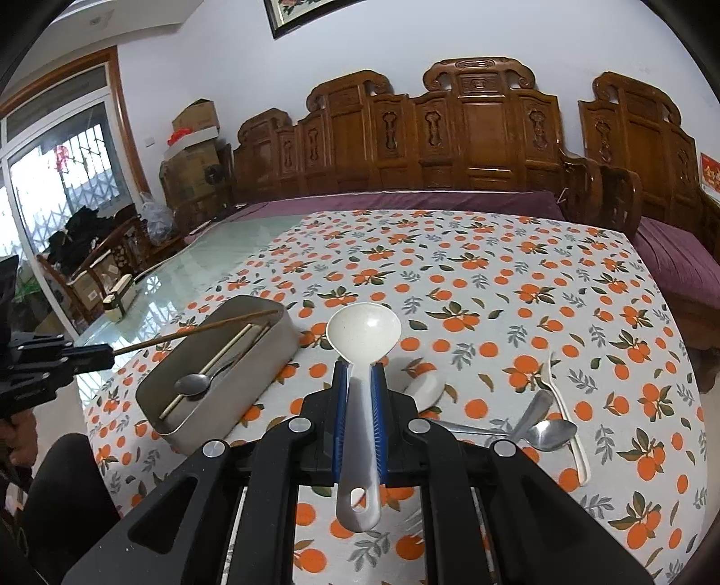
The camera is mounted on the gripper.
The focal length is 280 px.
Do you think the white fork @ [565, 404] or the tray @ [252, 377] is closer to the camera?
the white fork
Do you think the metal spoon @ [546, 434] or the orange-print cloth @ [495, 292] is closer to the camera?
the metal spoon
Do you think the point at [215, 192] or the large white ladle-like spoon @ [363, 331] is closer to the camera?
the large white ladle-like spoon @ [363, 331]
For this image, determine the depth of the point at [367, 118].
around 118.8 centimeters
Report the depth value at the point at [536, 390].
around 21.3 centimeters
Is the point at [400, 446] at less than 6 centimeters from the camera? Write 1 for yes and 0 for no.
0
